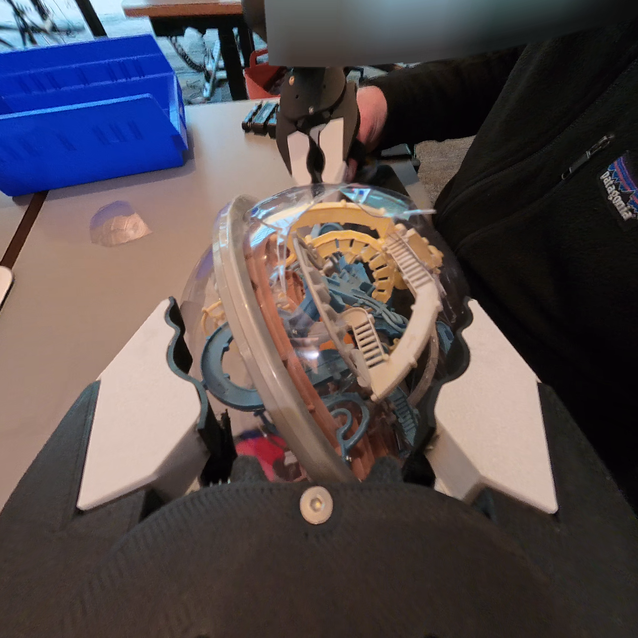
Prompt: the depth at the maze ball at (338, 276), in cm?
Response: 13.8 centimeters

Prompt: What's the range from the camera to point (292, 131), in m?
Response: 0.285 meters

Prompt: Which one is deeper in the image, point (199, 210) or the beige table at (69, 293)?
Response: point (199, 210)

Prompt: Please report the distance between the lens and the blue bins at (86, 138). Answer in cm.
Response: 37.1 centimeters

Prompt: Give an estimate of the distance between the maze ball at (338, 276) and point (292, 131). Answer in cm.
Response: 23.4 centimeters

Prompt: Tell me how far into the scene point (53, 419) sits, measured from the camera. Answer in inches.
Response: 10.4 inches

